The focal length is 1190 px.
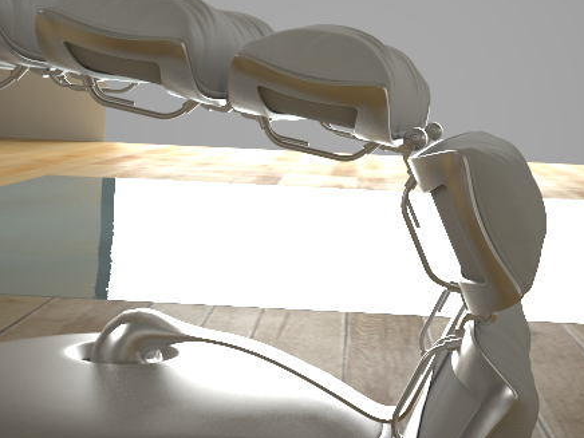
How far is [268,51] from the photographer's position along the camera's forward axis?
0.90 m

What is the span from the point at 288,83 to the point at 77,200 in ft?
8.60

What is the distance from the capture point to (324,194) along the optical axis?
3992mm

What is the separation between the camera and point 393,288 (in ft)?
6.92

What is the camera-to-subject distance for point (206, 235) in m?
2.76

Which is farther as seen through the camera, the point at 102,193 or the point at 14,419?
the point at 102,193

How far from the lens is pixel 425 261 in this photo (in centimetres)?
99

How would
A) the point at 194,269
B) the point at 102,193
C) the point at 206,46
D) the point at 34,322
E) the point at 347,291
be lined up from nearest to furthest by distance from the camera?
the point at 206,46 < the point at 34,322 < the point at 347,291 < the point at 194,269 < the point at 102,193

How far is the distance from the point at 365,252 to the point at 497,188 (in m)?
1.69

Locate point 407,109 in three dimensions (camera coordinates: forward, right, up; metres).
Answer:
(1.10, 0.11, 0.10)

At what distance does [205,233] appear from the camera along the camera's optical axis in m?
2.79

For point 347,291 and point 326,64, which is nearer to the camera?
point 326,64

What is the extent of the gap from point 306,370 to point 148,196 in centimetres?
252

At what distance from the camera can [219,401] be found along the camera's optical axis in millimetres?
1111

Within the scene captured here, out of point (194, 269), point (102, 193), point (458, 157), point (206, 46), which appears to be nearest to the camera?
point (458, 157)

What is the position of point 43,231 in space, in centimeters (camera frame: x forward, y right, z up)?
(271, -56, -2)

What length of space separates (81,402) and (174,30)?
362 millimetres

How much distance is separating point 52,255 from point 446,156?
1.58m

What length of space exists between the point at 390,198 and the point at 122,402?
2.91m

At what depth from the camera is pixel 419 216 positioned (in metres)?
3.41

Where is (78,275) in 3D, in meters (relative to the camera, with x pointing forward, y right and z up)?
(2.11, -0.37, -0.10)

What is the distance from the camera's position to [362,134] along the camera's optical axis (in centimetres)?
94

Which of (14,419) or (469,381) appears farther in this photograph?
(14,419)
